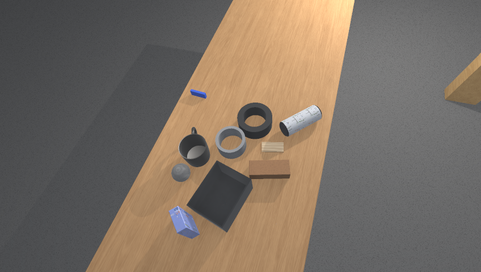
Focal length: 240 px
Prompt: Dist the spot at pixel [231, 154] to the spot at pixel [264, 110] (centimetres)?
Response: 18.4

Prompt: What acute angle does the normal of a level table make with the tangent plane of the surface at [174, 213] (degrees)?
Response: 90

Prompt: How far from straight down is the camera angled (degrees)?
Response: 29

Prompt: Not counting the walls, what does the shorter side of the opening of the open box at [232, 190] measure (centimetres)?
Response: 10.6

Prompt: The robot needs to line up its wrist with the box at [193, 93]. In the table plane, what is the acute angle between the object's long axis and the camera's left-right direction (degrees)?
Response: 22

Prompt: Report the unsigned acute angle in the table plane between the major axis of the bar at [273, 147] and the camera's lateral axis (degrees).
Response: 4

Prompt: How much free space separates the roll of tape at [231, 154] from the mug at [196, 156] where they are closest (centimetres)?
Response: 2.6

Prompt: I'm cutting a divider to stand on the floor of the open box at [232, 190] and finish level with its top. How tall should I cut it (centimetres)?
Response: 8.1

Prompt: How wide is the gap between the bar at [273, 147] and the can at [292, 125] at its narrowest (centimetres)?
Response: 2.1

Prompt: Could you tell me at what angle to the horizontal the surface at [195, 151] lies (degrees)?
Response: 0

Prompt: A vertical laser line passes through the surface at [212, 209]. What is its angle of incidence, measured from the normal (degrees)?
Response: 0

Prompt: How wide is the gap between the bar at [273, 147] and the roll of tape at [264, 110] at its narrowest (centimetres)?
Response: 1.6

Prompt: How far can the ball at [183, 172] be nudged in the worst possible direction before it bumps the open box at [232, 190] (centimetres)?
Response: 6.9

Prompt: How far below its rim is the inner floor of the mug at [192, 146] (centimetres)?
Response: 7.1

